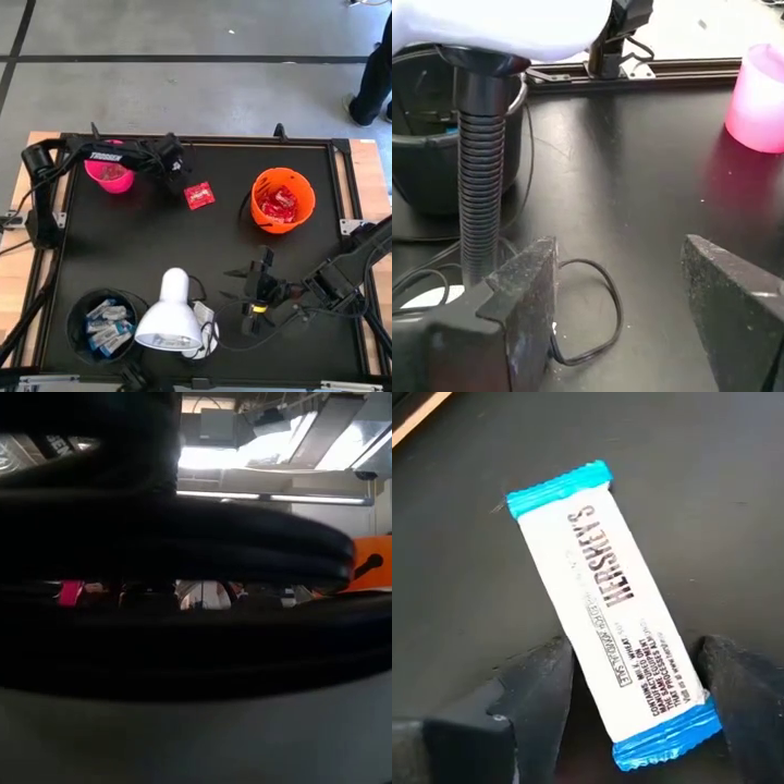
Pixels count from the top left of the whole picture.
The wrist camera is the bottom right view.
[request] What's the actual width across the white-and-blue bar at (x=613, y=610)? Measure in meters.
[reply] 0.028
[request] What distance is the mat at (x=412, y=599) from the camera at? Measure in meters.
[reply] 0.101
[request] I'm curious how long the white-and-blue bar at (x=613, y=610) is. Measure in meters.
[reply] 0.083
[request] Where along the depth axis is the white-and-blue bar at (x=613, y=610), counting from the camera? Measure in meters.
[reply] 0.096
